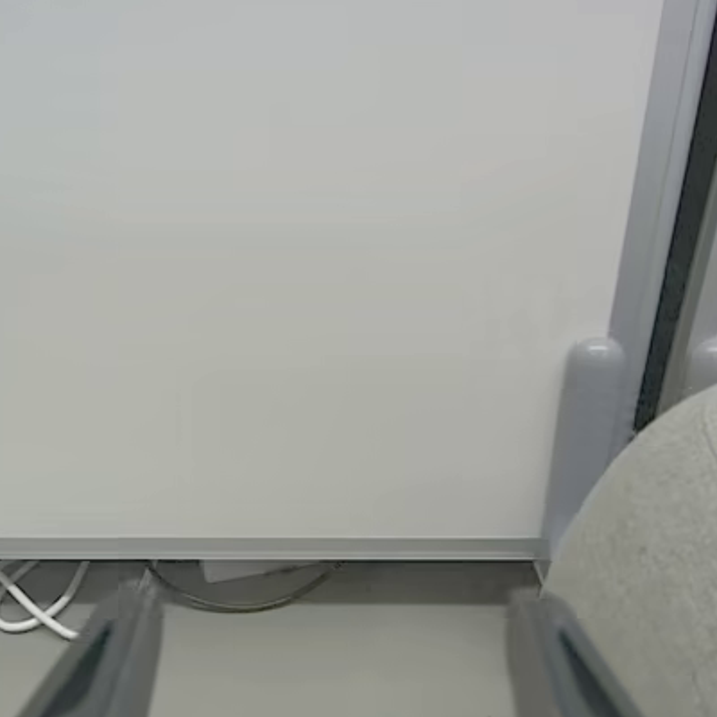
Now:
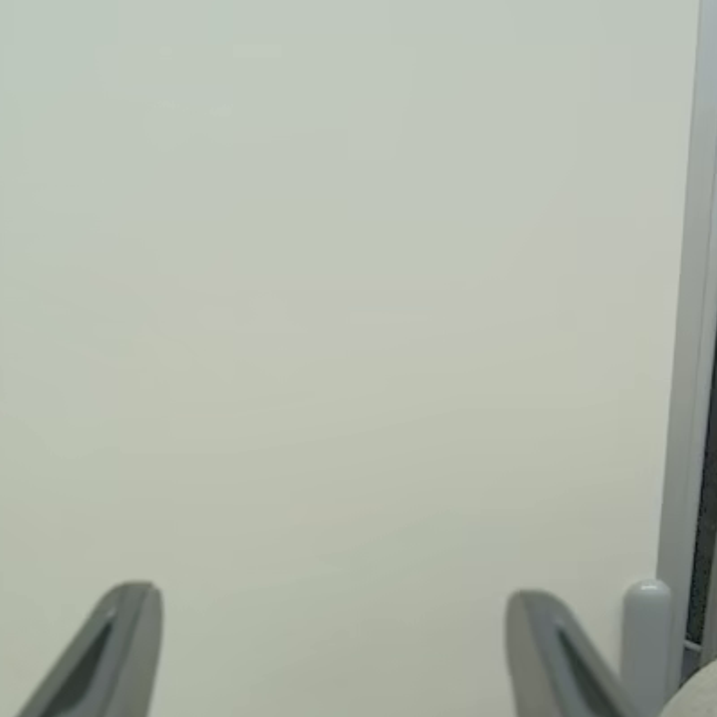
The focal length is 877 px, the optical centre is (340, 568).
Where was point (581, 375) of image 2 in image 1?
[535, 33]
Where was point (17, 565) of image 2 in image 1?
out of view
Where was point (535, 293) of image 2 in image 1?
out of view
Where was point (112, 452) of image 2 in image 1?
out of view
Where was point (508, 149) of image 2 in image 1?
out of view
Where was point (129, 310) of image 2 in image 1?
out of view
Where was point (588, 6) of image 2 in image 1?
out of view
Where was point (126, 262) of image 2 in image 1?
out of view
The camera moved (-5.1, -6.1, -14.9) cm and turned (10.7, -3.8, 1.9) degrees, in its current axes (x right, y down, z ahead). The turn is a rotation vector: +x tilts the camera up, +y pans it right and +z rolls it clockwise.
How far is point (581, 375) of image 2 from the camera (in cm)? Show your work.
In image 1: (535, 33)
Lens distortion: too large to triangulate
Depth ≈ 66.8 cm
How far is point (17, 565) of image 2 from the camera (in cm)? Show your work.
In image 1: out of view, so can't triangulate
Depth ≈ 76.4 cm
